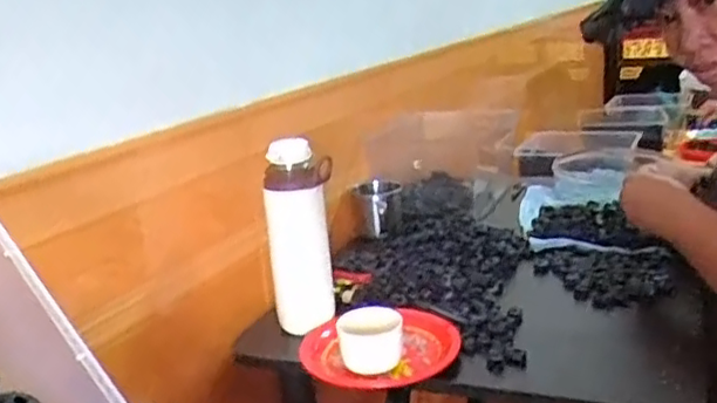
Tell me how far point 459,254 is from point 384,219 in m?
0.229

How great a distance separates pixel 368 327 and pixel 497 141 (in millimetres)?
1378

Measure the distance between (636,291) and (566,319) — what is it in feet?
0.359

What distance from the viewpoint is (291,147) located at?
791mm

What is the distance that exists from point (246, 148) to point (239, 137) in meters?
0.019

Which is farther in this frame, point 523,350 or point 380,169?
point 380,169

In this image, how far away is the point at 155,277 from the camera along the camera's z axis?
894mm

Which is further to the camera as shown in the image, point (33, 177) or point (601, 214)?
point (601, 214)

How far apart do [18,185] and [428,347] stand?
44.3 centimetres

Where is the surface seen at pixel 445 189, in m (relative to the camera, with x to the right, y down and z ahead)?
(0.155, -0.022, 1.278)

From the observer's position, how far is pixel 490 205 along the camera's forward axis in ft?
3.881

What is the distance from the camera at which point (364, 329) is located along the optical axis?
2.475 ft

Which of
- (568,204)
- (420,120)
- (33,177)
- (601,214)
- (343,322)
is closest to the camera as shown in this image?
(33,177)

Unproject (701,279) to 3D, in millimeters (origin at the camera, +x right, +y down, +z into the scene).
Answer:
(379, 86, 797)

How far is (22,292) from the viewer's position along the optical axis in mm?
437

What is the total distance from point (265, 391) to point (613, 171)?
0.783 m

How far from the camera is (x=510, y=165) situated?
214.7 centimetres

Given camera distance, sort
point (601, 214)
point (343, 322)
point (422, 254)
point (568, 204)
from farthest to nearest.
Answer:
point (568, 204) > point (601, 214) > point (422, 254) > point (343, 322)

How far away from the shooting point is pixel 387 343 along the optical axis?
0.735 m

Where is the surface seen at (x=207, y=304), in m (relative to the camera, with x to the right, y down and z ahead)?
(-0.194, 0.132, 0.930)

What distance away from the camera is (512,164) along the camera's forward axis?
82.54 inches

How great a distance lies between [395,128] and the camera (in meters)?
1.348

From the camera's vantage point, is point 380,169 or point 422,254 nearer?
point 422,254
